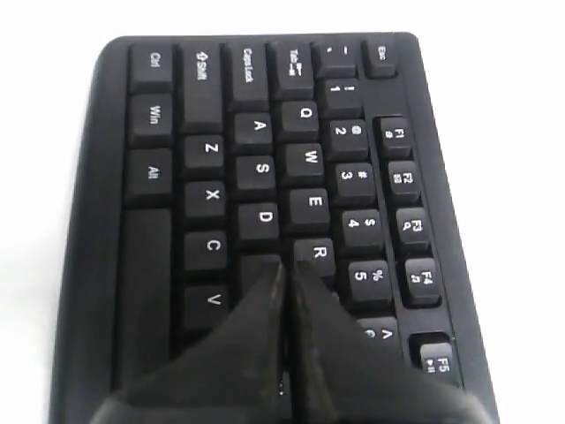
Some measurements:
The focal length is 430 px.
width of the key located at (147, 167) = 0.017 m.
